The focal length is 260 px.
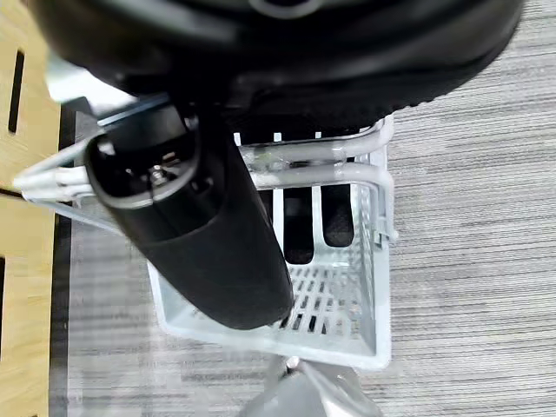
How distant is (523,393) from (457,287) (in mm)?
225

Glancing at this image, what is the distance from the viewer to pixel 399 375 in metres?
0.524

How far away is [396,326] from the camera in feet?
1.762

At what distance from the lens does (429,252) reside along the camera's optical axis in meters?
0.547

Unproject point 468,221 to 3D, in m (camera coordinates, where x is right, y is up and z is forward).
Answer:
(0.398, -0.011, 0.545)

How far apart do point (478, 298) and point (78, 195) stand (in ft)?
2.168

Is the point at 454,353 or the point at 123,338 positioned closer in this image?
the point at 454,353

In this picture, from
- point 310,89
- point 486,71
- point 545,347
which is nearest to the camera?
point 310,89

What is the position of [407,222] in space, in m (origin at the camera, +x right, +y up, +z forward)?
(0.278, -0.013, 0.561)

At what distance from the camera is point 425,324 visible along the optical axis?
0.530 m

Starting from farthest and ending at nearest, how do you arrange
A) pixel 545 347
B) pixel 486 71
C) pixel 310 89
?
pixel 486 71 → pixel 545 347 → pixel 310 89

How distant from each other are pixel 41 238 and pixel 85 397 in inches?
15.18

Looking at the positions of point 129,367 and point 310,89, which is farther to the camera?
point 129,367

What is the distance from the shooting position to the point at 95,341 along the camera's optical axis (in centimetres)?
62.5

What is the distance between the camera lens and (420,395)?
514 mm

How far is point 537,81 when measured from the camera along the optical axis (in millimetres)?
561

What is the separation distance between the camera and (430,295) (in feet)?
1.757

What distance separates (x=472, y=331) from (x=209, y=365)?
21.58 inches

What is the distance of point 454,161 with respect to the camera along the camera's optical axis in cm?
56.5

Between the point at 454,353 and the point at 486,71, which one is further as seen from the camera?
the point at 486,71

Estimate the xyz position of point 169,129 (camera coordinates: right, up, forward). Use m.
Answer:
(-0.020, 0.016, 0.050)

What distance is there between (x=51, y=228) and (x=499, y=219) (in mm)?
945

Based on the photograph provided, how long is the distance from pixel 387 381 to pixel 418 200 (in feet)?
1.237
